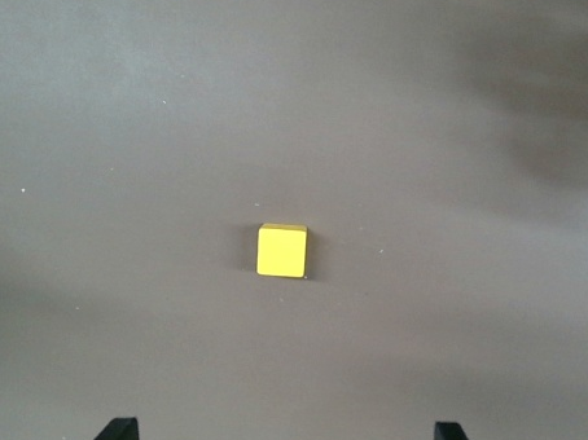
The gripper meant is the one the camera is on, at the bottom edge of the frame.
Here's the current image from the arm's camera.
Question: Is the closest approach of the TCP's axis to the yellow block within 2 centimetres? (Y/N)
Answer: N

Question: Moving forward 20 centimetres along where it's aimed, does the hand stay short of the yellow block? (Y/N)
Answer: Y

